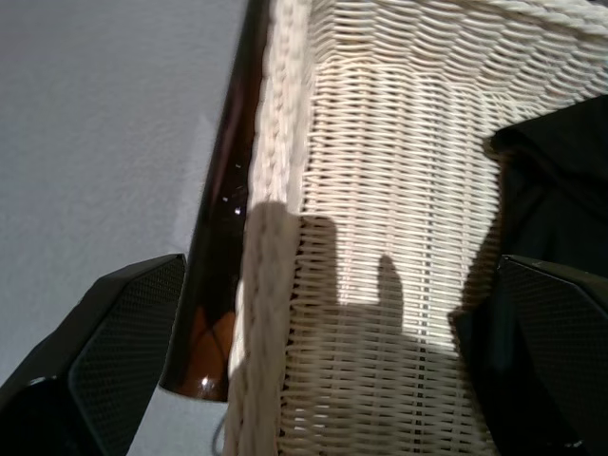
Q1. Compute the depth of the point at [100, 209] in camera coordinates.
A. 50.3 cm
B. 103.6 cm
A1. A

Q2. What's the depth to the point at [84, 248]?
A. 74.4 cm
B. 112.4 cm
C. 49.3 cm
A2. C

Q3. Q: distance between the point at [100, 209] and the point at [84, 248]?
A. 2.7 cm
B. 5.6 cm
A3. B

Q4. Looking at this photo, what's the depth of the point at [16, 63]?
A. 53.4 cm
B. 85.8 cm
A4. A

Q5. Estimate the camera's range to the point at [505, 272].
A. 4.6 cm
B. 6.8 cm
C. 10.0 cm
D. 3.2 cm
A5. C

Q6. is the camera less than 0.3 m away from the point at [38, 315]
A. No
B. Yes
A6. A

